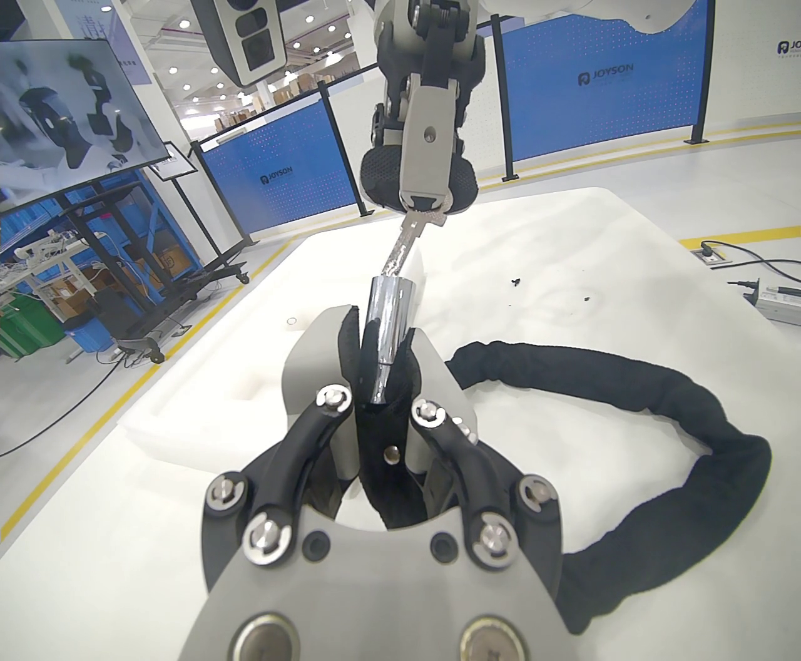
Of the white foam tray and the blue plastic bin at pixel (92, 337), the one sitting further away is the blue plastic bin.
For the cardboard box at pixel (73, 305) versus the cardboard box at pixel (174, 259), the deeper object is the cardboard box at pixel (174, 259).
